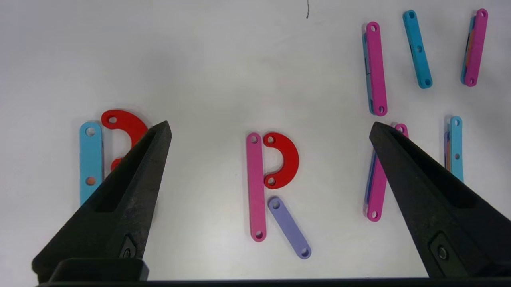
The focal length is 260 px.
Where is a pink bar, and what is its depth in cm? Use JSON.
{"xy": [254, 142], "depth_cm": 31.6}
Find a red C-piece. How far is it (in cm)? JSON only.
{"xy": [277, 178], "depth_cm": 31.6}
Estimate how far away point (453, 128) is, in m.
0.376
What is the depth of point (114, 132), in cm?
28.3
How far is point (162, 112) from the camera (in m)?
0.296
